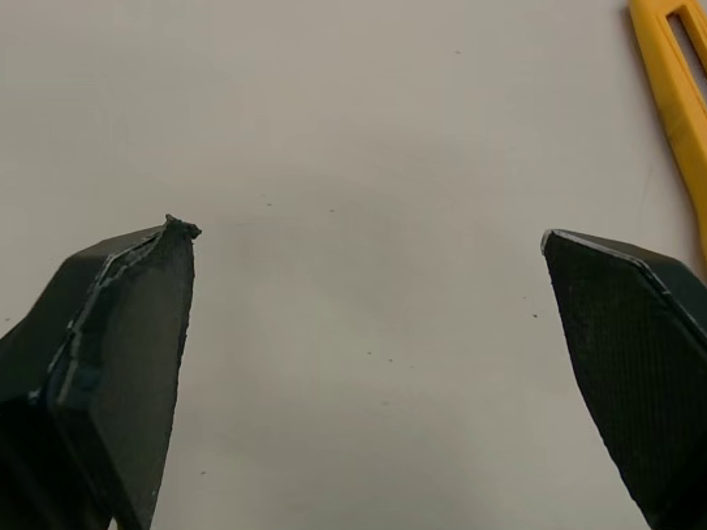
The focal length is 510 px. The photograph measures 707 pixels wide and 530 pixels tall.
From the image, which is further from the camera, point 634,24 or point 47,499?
point 634,24

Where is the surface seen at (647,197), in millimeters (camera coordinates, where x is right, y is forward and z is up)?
(99, 173, 23)

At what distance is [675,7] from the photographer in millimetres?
221

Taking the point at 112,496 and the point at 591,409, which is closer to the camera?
the point at 112,496

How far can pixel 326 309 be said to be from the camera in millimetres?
144

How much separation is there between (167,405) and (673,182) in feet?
0.579

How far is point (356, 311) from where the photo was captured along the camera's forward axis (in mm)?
144

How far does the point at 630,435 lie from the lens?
0.072m

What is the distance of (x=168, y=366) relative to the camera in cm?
8.1

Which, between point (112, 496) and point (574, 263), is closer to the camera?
point (112, 496)

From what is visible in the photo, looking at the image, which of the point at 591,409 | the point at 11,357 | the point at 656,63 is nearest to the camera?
the point at 11,357

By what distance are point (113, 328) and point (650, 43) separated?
235mm

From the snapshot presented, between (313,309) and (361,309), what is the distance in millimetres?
14

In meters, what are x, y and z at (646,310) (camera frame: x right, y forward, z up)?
(0.039, 0.068, -0.006)

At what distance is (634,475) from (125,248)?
80mm

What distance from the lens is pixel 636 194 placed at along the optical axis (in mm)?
173

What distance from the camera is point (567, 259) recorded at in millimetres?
92

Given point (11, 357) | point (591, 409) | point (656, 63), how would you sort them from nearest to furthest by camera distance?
point (11, 357) → point (591, 409) → point (656, 63)

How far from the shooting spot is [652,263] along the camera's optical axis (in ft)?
0.231

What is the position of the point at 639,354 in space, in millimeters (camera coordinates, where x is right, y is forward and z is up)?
(39, 70, -12)

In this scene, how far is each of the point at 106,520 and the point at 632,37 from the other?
0.247 metres

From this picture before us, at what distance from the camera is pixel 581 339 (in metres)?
0.087
